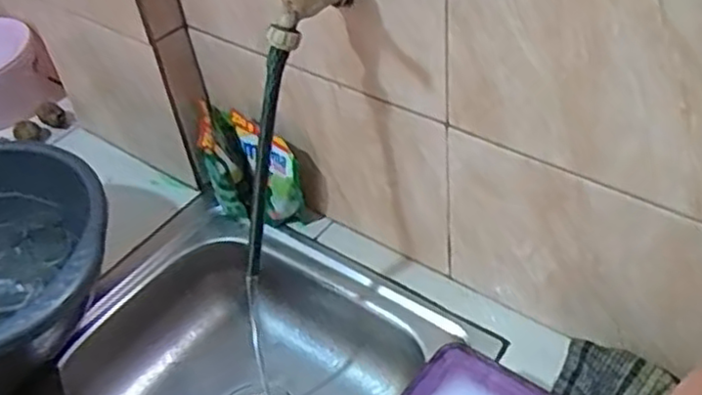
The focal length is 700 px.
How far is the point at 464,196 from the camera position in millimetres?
789

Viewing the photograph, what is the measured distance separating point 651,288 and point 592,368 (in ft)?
0.343

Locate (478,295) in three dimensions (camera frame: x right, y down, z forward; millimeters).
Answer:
(158, 121, 869)

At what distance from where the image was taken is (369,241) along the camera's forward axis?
962 millimetres

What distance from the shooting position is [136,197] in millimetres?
1084

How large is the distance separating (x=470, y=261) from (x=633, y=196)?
0.897 feet

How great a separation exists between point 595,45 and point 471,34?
0.390 feet

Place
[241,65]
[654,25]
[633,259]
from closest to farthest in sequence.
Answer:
1. [654,25]
2. [633,259]
3. [241,65]

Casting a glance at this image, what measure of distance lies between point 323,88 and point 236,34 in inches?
5.43

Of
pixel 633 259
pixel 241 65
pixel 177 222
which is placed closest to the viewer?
pixel 633 259

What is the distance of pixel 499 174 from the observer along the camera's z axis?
0.724m

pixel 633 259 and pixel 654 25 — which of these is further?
pixel 633 259

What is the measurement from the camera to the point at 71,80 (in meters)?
1.168

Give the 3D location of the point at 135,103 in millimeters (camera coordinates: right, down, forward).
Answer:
(-357, -158, 1187)

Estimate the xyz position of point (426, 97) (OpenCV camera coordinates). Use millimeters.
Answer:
(79, -105, 724)

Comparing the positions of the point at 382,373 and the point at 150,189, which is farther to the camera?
the point at 150,189

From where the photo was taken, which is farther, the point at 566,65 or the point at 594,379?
the point at 594,379

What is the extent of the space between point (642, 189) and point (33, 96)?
1.108 meters

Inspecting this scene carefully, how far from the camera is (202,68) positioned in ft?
3.081

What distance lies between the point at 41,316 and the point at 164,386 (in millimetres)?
261

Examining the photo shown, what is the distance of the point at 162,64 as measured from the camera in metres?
0.953

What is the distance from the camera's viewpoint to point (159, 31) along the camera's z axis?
2.994 ft

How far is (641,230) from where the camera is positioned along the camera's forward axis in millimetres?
639
